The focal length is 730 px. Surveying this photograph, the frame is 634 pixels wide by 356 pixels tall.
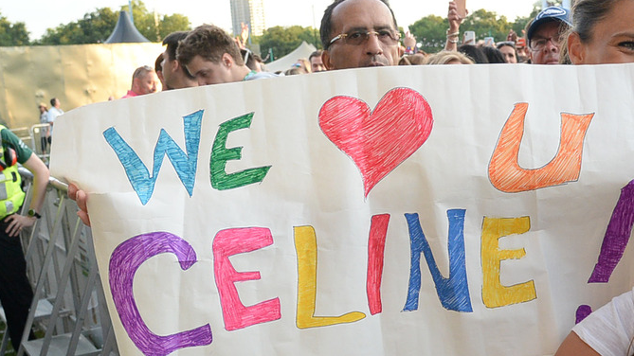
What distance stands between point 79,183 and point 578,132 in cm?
115

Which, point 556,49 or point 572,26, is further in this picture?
point 556,49

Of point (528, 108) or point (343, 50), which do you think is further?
point (343, 50)

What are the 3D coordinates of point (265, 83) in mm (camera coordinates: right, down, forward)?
(-117, -215, 1680)

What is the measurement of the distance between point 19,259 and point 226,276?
3.41 metres

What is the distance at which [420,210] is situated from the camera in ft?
5.42

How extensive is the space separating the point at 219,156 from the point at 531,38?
2.34 m

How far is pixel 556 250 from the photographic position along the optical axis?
1662mm

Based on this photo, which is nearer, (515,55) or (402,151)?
(402,151)

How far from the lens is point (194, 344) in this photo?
162 cm

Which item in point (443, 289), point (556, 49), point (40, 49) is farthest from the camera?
point (40, 49)

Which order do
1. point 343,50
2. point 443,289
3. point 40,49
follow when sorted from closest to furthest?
point 443,289, point 343,50, point 40,49

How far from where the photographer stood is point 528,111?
168 centimetres

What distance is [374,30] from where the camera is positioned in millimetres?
2671

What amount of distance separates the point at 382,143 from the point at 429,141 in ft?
0.35

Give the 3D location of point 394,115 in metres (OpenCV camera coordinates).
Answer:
(0.18, -0.14, 1.68)

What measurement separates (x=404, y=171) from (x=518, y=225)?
11.3 inches

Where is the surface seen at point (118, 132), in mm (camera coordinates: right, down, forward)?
(-454, -106, 1700)

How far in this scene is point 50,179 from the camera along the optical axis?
4.68 m

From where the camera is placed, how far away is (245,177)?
167 centimetres

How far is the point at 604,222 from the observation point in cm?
167

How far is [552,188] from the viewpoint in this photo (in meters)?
1.66

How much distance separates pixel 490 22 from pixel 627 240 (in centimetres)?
4236
